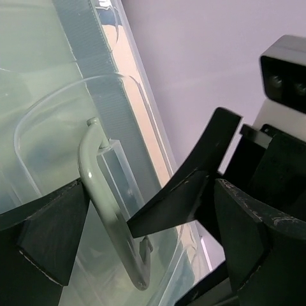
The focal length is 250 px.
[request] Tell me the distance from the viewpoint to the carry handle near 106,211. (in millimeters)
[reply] Around 143 millimeters
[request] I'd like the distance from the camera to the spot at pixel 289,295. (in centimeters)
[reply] Around 6.7 centimeters
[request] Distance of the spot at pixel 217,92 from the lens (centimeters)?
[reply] Around 61.6 centimeters
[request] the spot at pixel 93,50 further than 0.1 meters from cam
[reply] Yep
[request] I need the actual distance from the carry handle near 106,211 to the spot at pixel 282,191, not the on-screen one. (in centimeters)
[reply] Around 10.9 centimeters
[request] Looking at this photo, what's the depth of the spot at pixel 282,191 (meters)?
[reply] Around 0.156 meters
